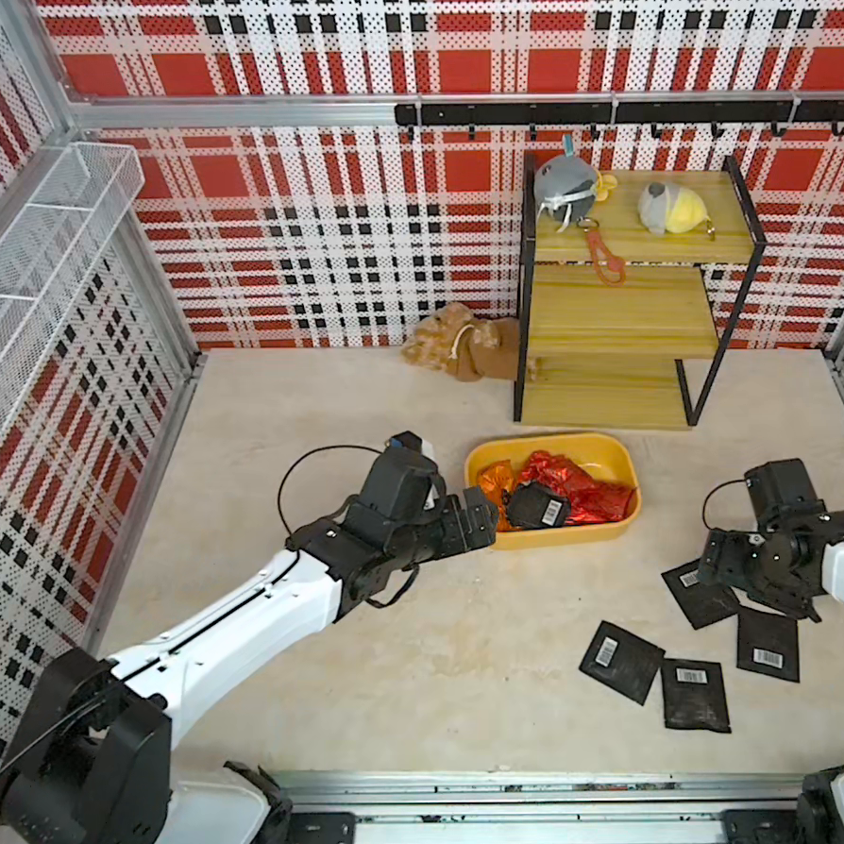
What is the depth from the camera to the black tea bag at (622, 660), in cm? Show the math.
Physical span ≈ 9.2 cm
Edge pixels: (588, 644), (655, 677)
Span in the image = √((655 - 588)² + (677 - 644)²) = 75 px
Focal length ≈ 690 px
Distance from the camera = focal length · physical span / span in the image = 690 · 9.2 / 75 = 84.6 cm
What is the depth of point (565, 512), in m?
0.99
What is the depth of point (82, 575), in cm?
97.0
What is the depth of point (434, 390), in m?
1.19
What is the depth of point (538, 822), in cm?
78.6
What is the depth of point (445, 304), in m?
1.21
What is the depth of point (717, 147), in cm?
99.3
